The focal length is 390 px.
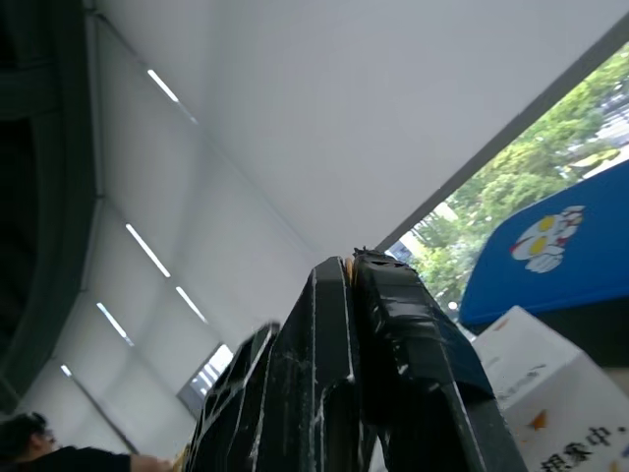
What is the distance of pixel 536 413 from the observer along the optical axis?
0.21 meters

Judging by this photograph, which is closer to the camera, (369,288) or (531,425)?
(369,288)

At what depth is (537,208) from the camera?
0.47 meters

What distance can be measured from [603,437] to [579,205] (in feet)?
0.88

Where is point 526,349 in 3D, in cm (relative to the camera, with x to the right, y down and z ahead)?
(13.8, 7.1, 24.4)

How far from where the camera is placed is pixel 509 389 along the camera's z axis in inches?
8.85

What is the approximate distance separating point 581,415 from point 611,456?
0.075ft

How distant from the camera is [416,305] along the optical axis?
0.07 m

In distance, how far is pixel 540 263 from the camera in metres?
0.39

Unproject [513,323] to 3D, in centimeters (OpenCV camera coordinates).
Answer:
(15.3, 6.3, 28.7)

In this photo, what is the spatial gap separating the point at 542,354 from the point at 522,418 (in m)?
0.04

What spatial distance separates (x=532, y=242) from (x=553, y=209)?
4.6 centimetres

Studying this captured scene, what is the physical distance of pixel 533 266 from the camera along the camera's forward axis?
39.6 centimetres

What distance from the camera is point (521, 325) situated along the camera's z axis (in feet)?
0.90

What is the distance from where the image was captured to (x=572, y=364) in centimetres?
20.3

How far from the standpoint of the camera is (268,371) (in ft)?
0.20

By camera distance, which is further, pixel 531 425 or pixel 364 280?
pixel 531 425

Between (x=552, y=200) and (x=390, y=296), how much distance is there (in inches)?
18.35

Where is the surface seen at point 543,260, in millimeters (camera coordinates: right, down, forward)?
(237, 22, 387)
